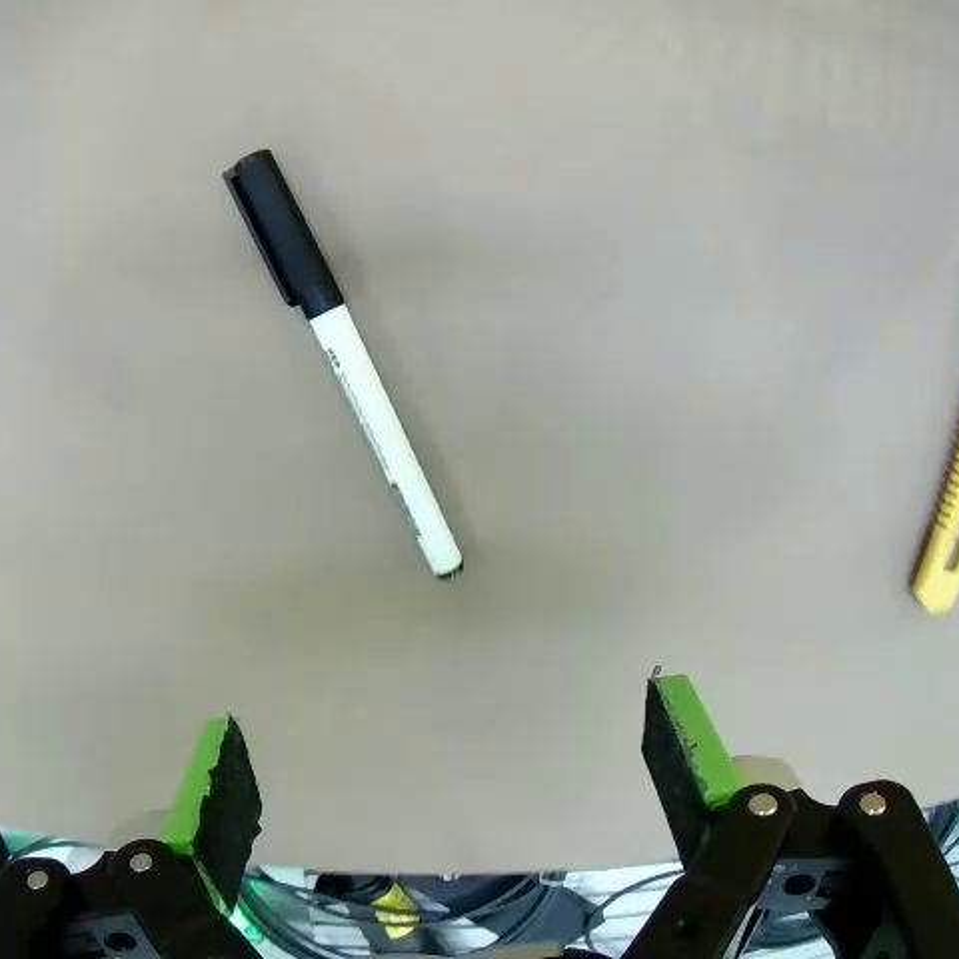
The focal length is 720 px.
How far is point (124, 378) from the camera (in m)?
0.214
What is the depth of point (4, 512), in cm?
22.9
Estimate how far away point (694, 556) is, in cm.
22.1
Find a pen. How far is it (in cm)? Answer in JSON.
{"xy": [268, 208], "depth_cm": 18.9}
